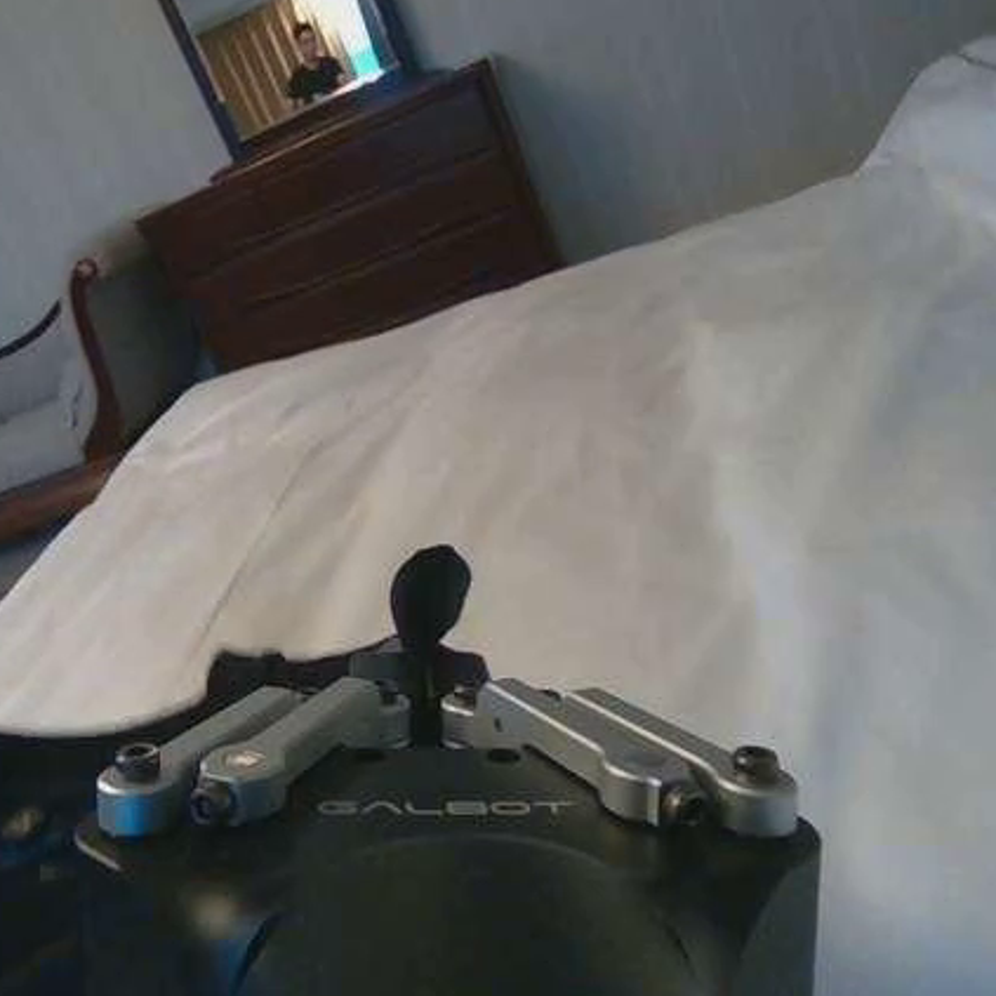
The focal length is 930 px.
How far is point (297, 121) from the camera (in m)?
3.08
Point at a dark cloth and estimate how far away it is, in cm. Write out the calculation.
Location: (309, 83)
Edge pixels: (289, 90), (341, 68)
Span in the image = √((341 − 289)² + (90 − 68)²) = 56 px
Physical span ≈ 18.6 cm
Depth = focal length × physical span / span in the image = 930 × 18.6 / 56 = 308.9 cm
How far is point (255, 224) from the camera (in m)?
2.78
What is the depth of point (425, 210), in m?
2.67
